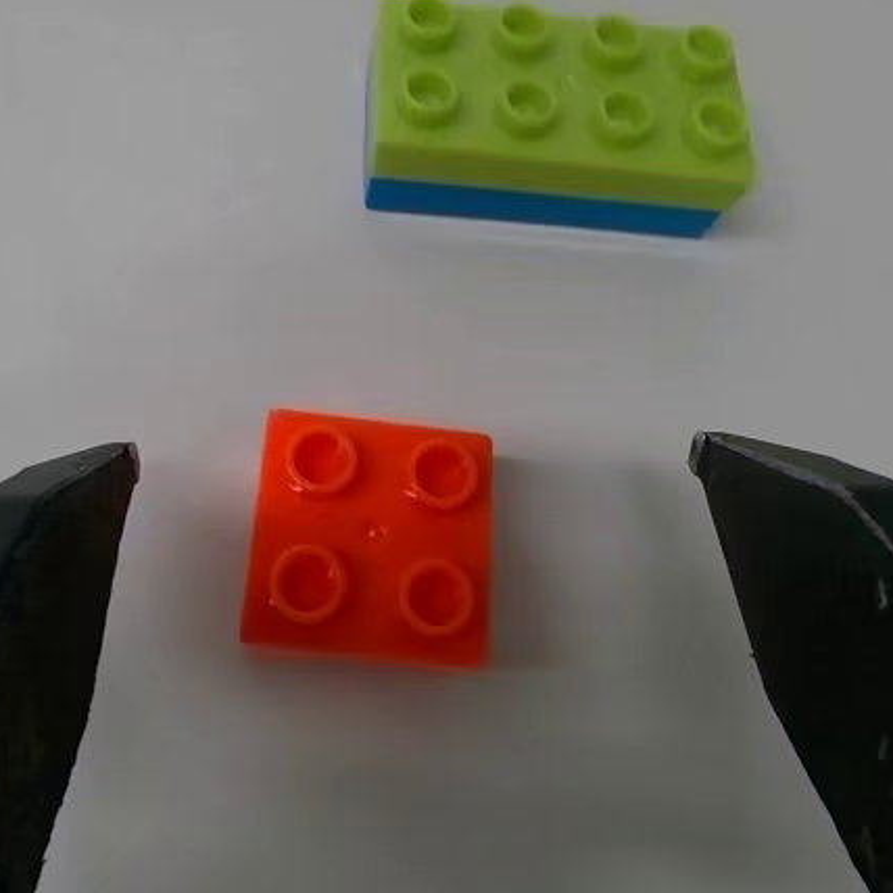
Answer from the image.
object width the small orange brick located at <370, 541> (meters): 0.029
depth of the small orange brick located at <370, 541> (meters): 0.097
